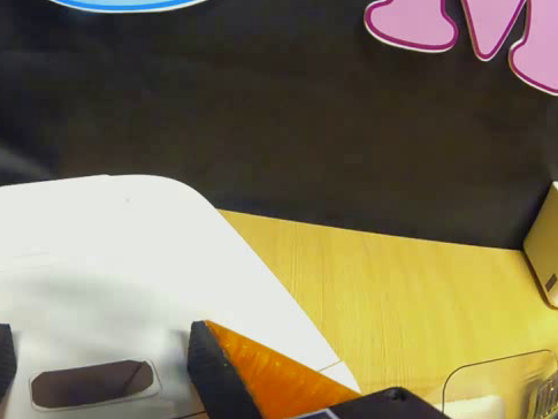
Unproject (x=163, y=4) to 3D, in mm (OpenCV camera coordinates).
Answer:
(-94, -235, 306)

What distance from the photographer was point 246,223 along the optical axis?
1.877 feet

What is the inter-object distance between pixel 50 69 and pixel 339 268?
49.4 cm

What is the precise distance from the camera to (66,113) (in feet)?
1.371

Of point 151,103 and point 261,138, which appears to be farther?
point 261,138

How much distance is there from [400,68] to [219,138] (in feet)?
0.823

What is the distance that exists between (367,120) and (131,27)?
299 millimetres

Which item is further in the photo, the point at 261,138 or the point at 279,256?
the point at 279,256

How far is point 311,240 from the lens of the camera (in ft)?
1.858

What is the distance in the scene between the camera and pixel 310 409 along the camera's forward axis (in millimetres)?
99

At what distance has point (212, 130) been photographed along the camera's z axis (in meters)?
0.445

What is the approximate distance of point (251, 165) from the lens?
488 millimetres

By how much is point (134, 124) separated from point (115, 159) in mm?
86

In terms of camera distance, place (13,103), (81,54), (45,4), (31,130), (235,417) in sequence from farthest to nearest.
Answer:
(31,130) > (13,103) > (81,54) > (45,4) > (235,417)

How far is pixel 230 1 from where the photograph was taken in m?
0.321

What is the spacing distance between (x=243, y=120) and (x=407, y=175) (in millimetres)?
244

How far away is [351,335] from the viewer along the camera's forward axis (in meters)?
0.427

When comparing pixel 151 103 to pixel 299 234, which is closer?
pixel 151 103

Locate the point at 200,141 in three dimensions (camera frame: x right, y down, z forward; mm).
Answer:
(-98, -100, 458)

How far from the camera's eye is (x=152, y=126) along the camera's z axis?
44.2 cm

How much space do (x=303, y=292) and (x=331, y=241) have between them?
0.385ft

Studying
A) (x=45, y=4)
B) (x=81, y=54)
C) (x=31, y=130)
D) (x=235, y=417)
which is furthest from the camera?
(x=31, y=130)

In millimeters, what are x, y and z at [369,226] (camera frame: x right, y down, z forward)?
(147, 30, 573)
